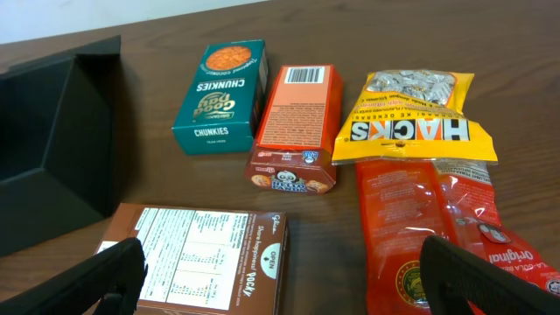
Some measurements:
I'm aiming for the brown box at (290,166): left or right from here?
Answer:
It's right for the brown box at (290,166).
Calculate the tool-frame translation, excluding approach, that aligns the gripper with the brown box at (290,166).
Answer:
Go 1.0 cm right and 3.3 cm down.
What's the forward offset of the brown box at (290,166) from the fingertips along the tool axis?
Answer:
Around 13.6 cm forward.
